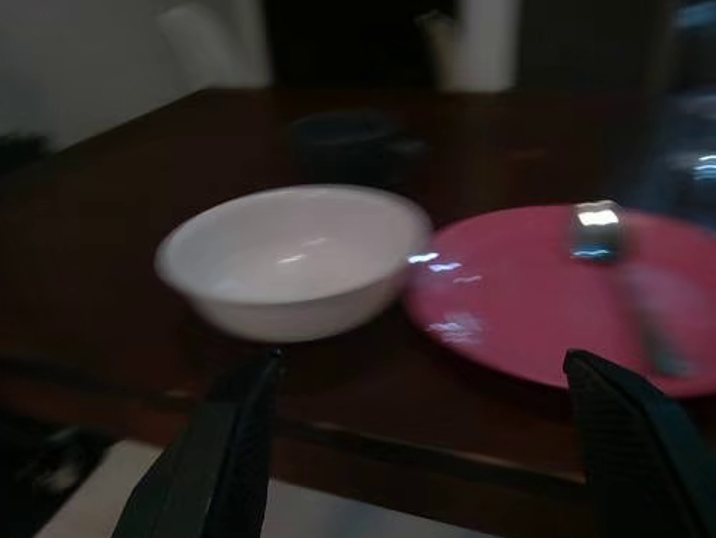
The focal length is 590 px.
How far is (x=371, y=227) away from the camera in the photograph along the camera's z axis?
0.368m

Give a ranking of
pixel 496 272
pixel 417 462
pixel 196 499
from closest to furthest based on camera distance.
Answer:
pixel 196 499, pixel 417 462, pixel 496 272

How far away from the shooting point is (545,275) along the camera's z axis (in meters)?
0.366

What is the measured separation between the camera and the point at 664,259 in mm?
362

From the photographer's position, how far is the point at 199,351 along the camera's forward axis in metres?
0.328

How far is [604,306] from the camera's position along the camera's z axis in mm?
333

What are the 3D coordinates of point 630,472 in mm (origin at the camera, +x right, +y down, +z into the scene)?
(38, 28, 80)

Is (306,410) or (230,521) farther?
(306,410)

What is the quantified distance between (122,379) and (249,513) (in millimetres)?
260

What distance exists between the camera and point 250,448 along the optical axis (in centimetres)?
8.2

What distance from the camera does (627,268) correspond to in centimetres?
36.3

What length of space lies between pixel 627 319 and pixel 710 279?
0.061m

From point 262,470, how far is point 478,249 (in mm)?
317

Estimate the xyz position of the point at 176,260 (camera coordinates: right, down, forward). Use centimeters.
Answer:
(-10.4, -0.5, 34.2)

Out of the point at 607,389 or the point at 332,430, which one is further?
the point at 332,430

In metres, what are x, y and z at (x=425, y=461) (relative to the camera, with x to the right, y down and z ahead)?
(0.030, 0.084, 0.258)

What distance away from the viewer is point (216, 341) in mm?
335

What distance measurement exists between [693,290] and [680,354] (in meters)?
0.066

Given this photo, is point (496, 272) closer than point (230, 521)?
No

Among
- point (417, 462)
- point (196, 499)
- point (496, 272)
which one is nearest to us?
point (196, 499)

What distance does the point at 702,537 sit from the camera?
0.213ft

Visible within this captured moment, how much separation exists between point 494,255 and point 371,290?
112mm
